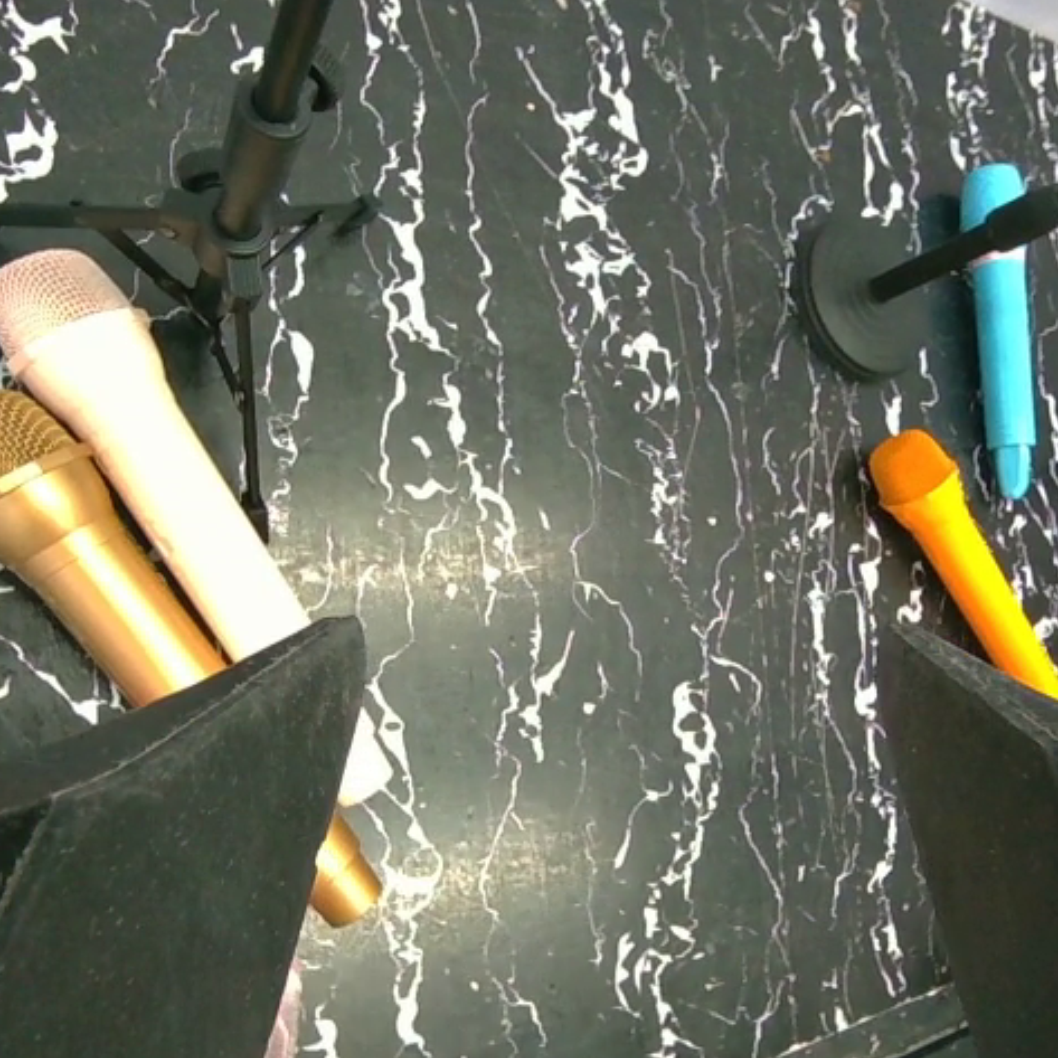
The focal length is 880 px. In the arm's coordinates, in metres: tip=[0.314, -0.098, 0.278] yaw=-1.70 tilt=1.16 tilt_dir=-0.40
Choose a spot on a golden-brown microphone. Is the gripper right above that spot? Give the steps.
Golden-brown microphone: pixel (16, 484)
Spot straight below the gripper: (297, 684)
Error right in the image ≈ -0.104 m
Error up in the image ≈ 0.060 m
Image right, in the arm's axes = (cos(yaw), sin(yaw)) = (cos(-1.70), sin(-1.70)) = (-0.129, -0.992)
Image up, in the arm's axes = (-sin(yaw), cos(yaw)) = (0.992, -0.129)
Move = error right × image right + error up × image up = -0.104 × (-0.129, -0.992) + 0.060 × (0.992, -0.129) = (0.073, 0.095) m
Goal = tip + move = (0.314, -0.098) + (0.073, 0.095) = (0.387, -0.003) m
Distance to move = √(0.073² + 0.095²) = 0.120 m
Lined up (within 0.02 m)? 0.120 ≥ 0.02, so no
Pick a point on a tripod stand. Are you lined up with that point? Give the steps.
Tripod stand: pixel (227, 213)
Spot straight below the gripper: (297, 684)
Error right in the image ≈ -0.056 m
Error up in the image ≈ 0.138 m
Image right, in the arm's axes = (cos(yaw), sin(yaw)) = (cos(-1.70), sin(-1.70)) = (-0.129, -0.992)
Image up, in the arm's axes = (-sin(yaw), cos(yaw)) = (0.992, -0.129)
Move = error right × image right + error up × image up = -0.056 × (-0.129, -0.992) + 0.138 × (0.992, -0.129) = (0.144, 0.038) m
Goal = tip + move = (0.314, -0.098) + (0.144, 0.038) = (0.458, -0.060) m
Distance to move = √(0.144² + 0.038²) = 0.149 m
Lined up (within 0.02 m)? 0.149 ≥ 0.02, so no
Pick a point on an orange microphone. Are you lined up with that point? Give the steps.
Orange microphone: pixel (918, 477)
Spot straight below the gripper: (297, 684)
Error right in the image ≈ 0.331 m
Error up in the image ≈ 0.128 m
Image right, in the arm's axes = (cos(yaw), sin(yaw)) = (cos(-1.70), sin(-1.70)) = (-0.129, -0.992)
Image up, in the arm's axes = (-sin(yaw), cos(yaw)) = (0.992, -0.129)
Move = error right × image right + error up × image up = 0.331 × (-0.129, -0.992) + 0.128 × (0.992, -0.129) = (0.084, -0.345) m
Goal = tip + move = (0.314, -0.098) + (0.084, -0.345) = (0.398, -0.443) m
Distance to move = √(0.084² + (-0.345)²) = 0.355 m
Lined up (within 0.02 m)? 0.355 ≥ 0.02, so no
